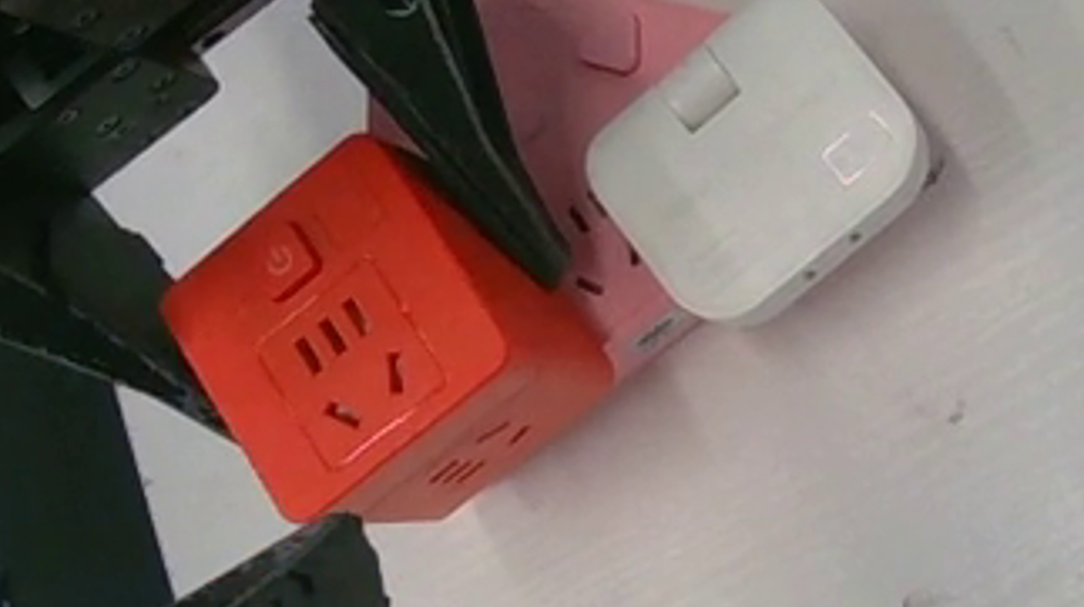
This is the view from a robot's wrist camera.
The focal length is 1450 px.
1. Cropping steadily from the left border, which object starts losing pixels first: the red cube socket or the white plug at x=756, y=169?
The red cube socket
2. Trading the positions of the red cube socket and the white plug, which of them, the white plug or the red cube socket, moves to the left?
The white plug
3. Would the white plug have a bigger row number than the red cube socket in an image array where row 0 is the top?
No
